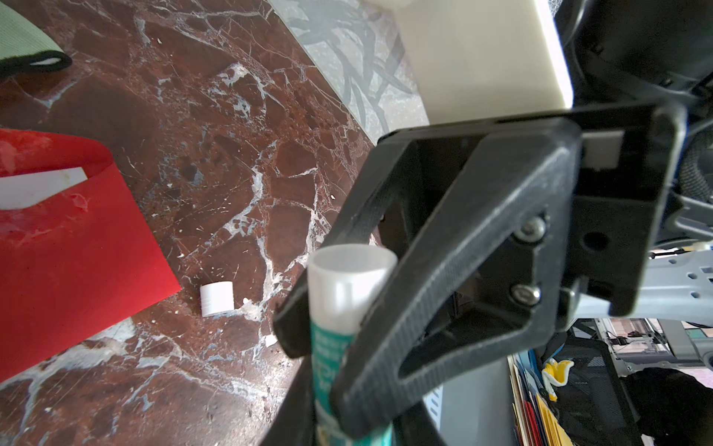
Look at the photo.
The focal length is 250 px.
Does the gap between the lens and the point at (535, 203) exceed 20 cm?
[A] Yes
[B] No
B
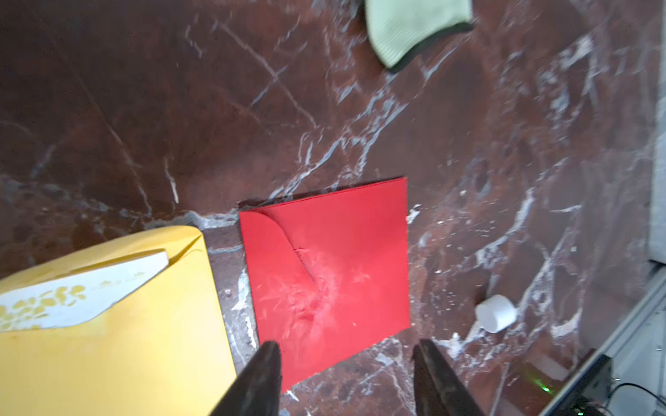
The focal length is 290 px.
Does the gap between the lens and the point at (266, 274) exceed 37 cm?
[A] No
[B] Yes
A
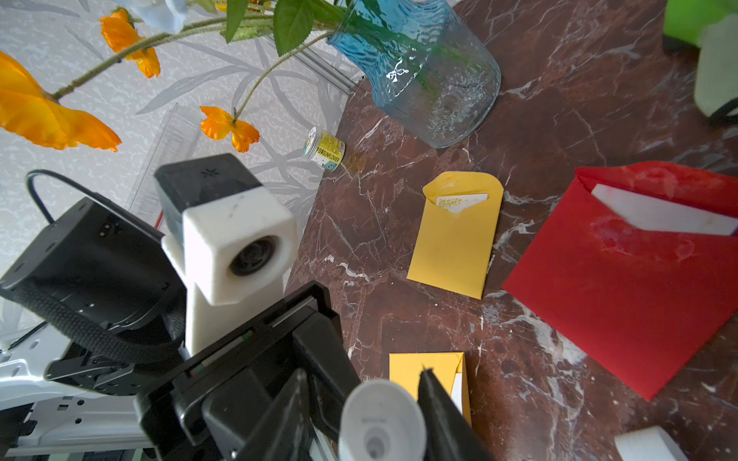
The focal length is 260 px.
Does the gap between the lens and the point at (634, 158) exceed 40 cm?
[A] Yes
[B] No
B
